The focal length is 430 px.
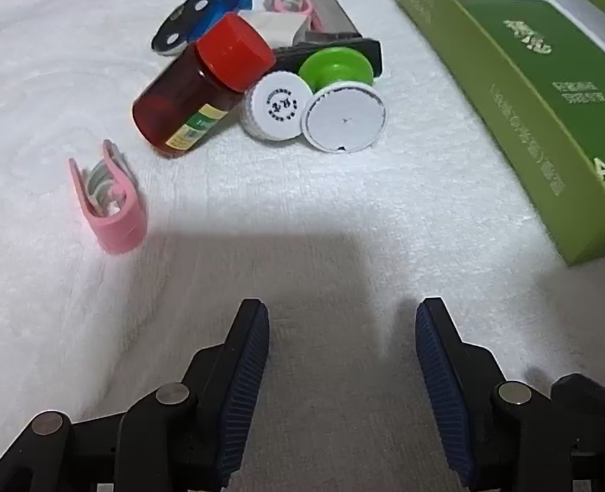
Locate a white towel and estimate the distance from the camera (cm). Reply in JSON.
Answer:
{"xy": [270, 249], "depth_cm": 14.7}

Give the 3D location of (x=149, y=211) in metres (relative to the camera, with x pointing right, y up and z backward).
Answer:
(-0.059, 0.012, -0.159)

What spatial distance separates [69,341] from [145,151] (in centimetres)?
8.8

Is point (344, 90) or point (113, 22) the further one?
point (113, 22)

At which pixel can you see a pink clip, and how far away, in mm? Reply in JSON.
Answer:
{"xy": [109, 197], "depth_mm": 146}

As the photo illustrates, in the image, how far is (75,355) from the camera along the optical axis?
0.126 metres

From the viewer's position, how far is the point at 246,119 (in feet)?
0.542

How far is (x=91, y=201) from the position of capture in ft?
0.479

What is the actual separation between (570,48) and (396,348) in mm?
225

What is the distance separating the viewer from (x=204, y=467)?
6.9 centimetres

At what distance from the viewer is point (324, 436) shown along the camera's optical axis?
0.369 feet

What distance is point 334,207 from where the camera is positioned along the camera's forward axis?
0.156 meters

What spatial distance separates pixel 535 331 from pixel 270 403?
8.5 cm

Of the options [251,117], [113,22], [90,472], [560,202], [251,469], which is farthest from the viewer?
[113,22]

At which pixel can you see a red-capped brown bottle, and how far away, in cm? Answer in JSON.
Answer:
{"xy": [193, 95], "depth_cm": 14.8}

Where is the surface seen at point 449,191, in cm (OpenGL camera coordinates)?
(5.6, 2.0, -15.7)

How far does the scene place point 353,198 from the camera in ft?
0.516

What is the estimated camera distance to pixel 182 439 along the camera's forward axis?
74mm

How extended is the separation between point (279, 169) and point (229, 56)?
4.8 cm

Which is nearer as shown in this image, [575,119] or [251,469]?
[251,469]

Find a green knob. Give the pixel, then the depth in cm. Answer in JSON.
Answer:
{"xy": [330, 70], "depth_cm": 16.5}

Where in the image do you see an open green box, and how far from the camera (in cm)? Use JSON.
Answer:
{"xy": [587, 74], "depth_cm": 19.7}
